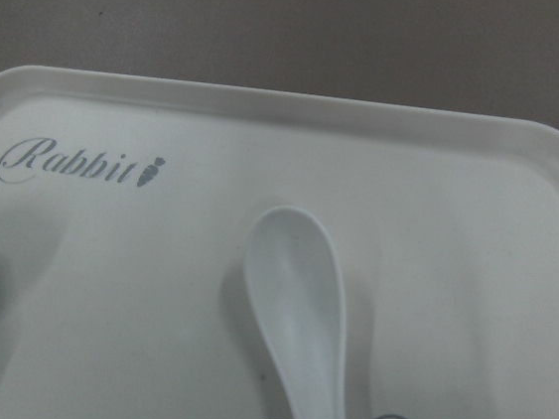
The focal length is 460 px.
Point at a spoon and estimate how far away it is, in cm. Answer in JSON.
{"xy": [292, 273], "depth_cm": 18.5}
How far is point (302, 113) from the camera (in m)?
0.22
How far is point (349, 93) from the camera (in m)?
0.23
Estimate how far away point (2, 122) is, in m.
0.24
